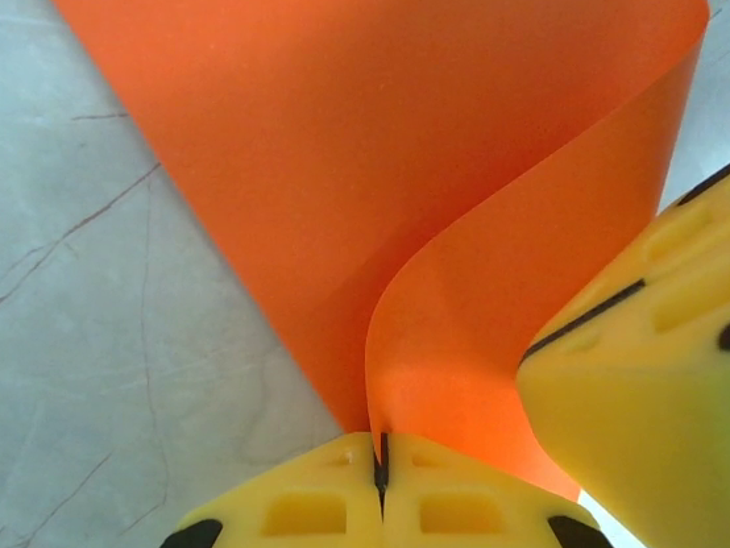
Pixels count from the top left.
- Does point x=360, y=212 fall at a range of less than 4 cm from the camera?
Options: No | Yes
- No
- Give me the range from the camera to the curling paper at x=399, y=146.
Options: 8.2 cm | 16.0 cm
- 8.2 cm
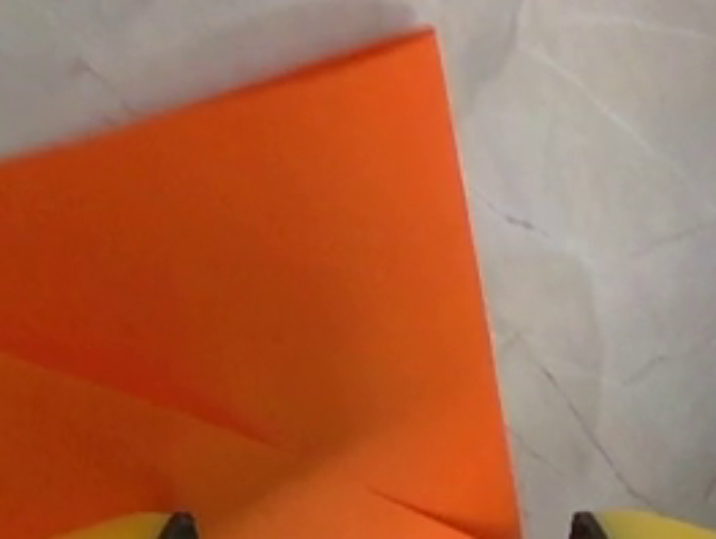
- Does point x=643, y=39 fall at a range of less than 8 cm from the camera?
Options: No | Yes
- No
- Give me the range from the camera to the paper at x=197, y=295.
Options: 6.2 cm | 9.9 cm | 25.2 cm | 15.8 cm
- 9.9 cm
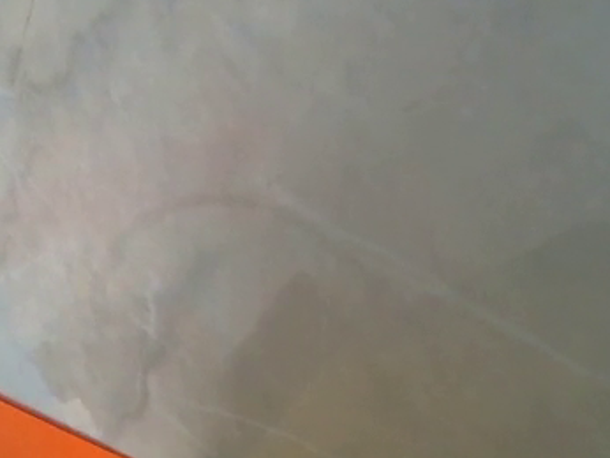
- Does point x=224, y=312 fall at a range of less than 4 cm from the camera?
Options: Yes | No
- No
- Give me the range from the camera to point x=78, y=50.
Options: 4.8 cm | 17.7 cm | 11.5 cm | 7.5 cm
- 7.5 cm
